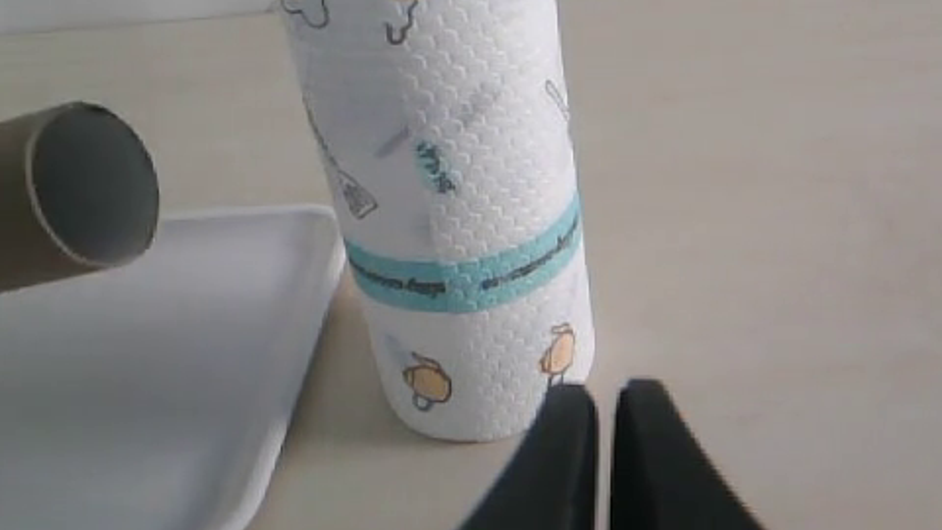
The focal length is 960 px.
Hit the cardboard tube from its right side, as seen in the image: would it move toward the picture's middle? No
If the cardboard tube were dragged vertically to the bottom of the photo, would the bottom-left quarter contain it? Yes
